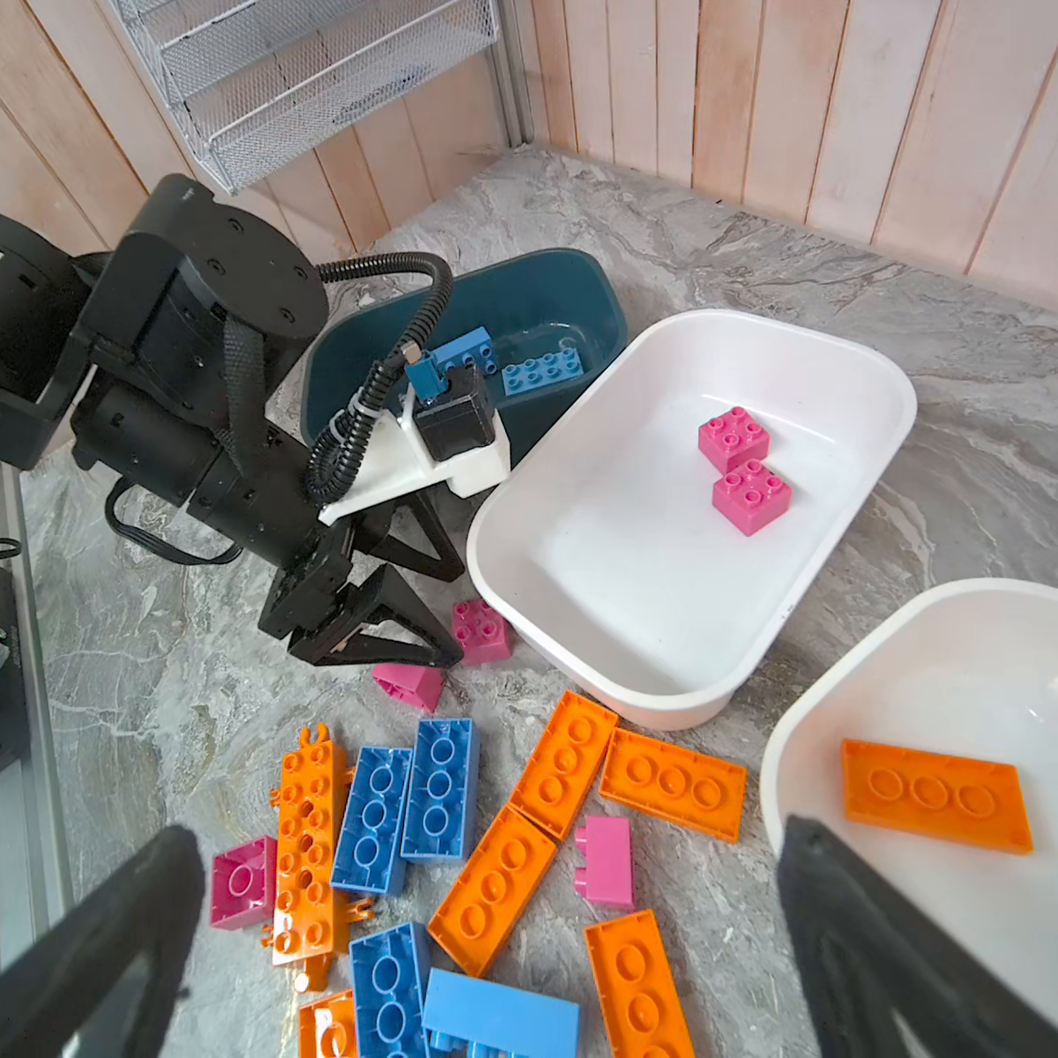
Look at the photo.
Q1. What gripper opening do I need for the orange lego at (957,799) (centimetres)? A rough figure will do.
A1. around 3 cm

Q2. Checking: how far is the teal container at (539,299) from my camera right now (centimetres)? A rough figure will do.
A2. around 51 cm

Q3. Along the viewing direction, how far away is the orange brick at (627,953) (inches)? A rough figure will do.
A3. around 10 in

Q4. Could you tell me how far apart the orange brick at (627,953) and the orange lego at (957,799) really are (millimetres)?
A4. around 152 mm

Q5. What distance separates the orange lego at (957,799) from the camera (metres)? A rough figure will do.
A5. around 0.25 m

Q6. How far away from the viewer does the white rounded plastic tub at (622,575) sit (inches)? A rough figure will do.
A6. around 14 in

